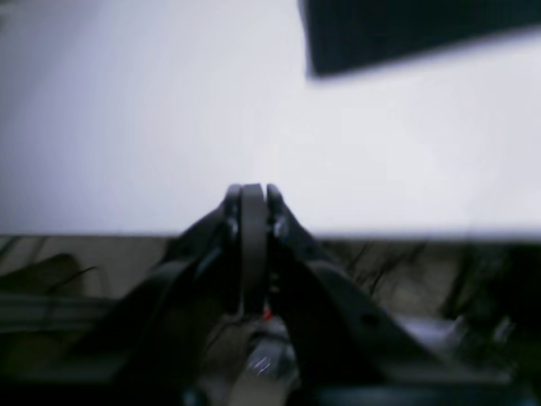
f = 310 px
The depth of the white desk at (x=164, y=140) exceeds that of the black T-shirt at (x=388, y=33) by 0.04 metres.
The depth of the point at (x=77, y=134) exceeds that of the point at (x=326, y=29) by 0.07 metres.
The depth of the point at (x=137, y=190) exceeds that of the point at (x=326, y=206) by 0.06 metres.
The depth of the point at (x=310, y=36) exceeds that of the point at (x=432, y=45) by 0.04 metres.
